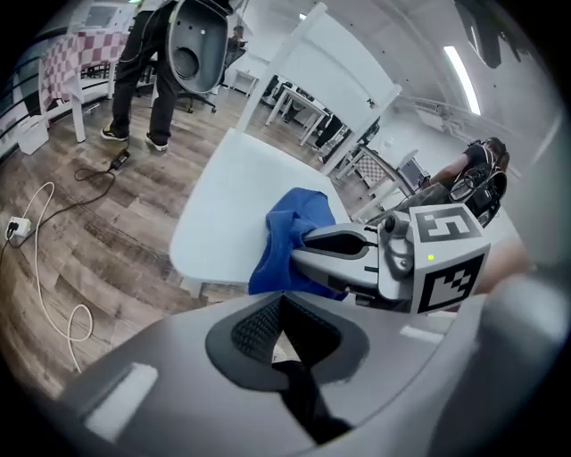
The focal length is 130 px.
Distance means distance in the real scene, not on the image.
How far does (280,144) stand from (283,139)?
0.30 meters

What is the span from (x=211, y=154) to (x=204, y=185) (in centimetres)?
95.1

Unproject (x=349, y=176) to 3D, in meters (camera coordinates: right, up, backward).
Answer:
(1.726, 1.264, -3.073)

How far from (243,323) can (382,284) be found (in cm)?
10.8

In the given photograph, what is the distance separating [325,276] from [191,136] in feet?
4.48

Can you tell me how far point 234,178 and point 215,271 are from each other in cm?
15.5

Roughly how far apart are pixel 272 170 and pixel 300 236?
8.18 inches

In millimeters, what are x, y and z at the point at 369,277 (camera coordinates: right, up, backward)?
(78, -44, -101)

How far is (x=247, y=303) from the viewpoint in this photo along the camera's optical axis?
0.08 metres

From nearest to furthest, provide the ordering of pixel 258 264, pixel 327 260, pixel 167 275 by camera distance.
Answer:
1. pixel 327 260
2. pixel 258 264
3. pixel 167 275

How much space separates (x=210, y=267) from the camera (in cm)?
12.4

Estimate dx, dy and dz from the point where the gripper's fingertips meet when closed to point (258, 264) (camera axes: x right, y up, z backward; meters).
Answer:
(-0.034, 0.008, -0.043)

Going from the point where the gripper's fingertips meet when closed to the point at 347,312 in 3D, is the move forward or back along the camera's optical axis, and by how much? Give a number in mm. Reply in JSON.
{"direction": "back", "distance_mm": 43}

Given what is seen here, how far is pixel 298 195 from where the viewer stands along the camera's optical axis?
258 mm

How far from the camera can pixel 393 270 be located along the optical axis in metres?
0.09

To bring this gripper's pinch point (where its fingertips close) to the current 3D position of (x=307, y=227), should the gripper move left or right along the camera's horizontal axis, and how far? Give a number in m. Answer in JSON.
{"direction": "right", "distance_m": 0.027}

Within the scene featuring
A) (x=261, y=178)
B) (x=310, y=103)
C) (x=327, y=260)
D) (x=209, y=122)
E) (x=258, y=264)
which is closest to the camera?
(x=327, y=260)

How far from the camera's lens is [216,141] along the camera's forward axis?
1.02 m

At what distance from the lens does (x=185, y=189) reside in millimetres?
618

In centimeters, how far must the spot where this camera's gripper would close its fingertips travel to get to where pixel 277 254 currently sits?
3.9

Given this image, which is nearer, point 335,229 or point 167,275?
point 335,229

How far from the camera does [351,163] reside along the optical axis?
2038 mm

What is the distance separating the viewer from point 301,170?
0.40 metres

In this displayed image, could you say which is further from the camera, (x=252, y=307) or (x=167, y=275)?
(x=167, y=275)

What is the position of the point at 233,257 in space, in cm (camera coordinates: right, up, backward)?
(-5.3, -3.5, -14.4)

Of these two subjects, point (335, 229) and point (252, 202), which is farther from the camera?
point (252, 202)

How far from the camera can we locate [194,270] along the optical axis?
0.373ft
